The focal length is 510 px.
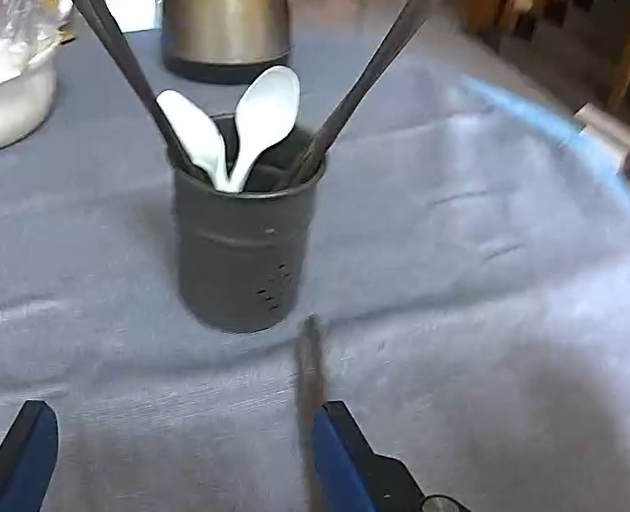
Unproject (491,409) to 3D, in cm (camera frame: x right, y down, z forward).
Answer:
(11.0, 8.7, 28.3)

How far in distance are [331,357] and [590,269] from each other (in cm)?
26.0

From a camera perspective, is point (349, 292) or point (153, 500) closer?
point (153, 500)

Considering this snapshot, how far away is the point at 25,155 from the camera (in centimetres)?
40.0

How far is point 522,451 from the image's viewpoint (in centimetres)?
26.4

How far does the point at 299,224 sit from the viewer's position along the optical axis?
25.7 centimetres

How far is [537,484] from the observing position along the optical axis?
9.84 inches

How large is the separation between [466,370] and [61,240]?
0.285 meters

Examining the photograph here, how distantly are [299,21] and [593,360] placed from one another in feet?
9.401

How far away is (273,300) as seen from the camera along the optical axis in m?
0.283

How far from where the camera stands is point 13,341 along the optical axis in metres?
0.257

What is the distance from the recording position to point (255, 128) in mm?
275

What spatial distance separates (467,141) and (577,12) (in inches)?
124.83

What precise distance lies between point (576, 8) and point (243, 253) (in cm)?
355.9

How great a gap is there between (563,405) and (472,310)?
0.091m

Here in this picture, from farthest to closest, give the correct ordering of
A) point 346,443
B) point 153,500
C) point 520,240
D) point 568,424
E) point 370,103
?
point 370,103
point 520,240
point 568,424
point 153,500
point 346,443

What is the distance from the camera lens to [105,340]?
272mm

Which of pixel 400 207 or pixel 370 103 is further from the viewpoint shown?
pixel 370 103

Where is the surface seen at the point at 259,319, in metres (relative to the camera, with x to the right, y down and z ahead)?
(-0.031, 0.036, 0.290)

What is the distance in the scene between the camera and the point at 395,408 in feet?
0.895

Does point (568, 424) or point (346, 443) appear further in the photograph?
point (568, 424)

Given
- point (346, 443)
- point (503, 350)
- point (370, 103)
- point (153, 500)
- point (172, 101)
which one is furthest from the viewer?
point (370, 103)

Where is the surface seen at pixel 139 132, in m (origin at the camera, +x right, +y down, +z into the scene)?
(-0.160, -0.118, 0.448)
